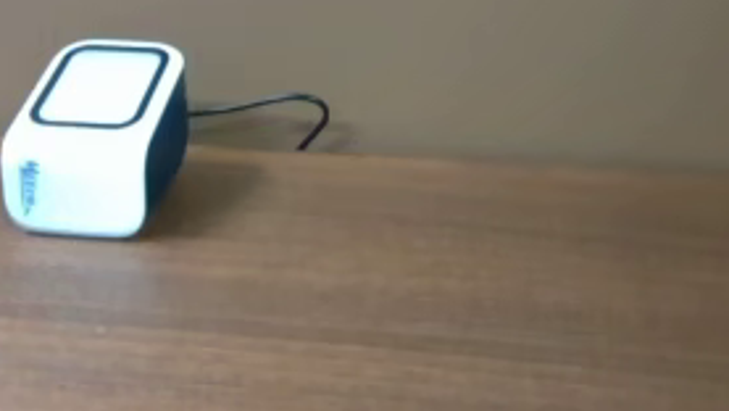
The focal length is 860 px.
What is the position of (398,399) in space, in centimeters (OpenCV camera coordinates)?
(1.6, 8.8, 39.3)

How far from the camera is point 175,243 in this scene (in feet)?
1.709

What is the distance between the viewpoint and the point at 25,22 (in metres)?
0.633

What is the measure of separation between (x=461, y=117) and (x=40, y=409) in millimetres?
353

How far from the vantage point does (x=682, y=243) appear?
1.705ft

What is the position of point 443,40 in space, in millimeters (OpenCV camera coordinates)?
(56, -116, 598)

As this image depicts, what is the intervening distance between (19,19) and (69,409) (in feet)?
1.161

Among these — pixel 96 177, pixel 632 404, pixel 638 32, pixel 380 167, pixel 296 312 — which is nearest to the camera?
pixel 632 404

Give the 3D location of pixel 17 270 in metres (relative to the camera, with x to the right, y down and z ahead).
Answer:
(-0.196, 0.036, 0.493)

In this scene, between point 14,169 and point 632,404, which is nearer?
point 632,404

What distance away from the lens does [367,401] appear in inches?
15.42

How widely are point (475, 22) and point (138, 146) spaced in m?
0.243

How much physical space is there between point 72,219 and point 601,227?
326mm

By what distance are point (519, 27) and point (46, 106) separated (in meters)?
0.314

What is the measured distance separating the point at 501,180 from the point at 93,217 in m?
0.273

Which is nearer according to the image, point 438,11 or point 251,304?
point 251,304

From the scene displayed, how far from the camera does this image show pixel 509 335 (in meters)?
0.437

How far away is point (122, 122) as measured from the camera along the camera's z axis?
0.520 meters

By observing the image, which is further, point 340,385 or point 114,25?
point 114,25

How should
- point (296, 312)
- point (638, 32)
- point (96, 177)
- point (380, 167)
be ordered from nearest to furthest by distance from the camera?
point (296, 312) < point (96, 177) < point (638, 32) < point (380, 167)

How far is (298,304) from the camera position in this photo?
462 millimetres

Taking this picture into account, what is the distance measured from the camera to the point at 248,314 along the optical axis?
455mm

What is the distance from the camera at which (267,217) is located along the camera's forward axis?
1.812 ft
